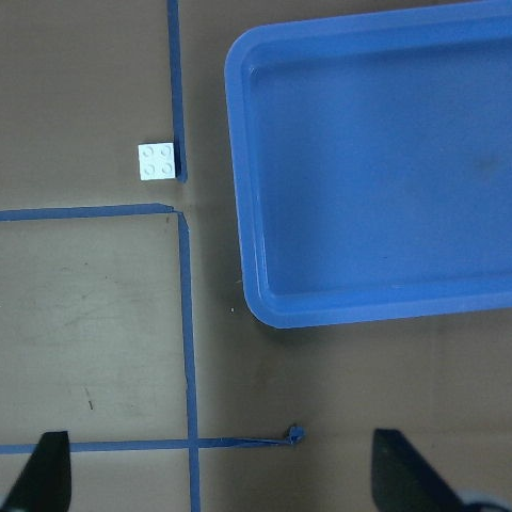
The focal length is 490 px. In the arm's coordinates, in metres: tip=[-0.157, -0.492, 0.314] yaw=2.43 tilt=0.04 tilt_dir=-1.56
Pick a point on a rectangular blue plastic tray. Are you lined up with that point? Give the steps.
Rectangular blue plastic tray: pixel (378, 123)
Going straight down, the gripper lands at: (208, 288)
Gap right in the picture ≈ 0.159 m
Gap up in the picture ≈ 0.153 m
Picture right, in the arm's axes = (cos(yaw), sin(yaw)) = (cos(2.43), sin(2.43)) = (-0.757, 0.653)
Picture up, in the arm's axes = (-sin(yaw), cos(yaw)) = (-0.653, -0.757)
Move = gap right × picture right + gap up × picture up = 0.159 × (-0.757, 0.653) + 0.153 × (-0.653, -0.757) = (-0.220, -0.012) m
New position = tip + move = (-0.157, -0.492) + (-0.220, -0.012) = (-0.377, -0.504) m
Distance to move = √((-0.220)² + (-0.012)²) = 0.220 m
Lined up (within 0.02 m)? 0.220 ≥ 0.02, so no
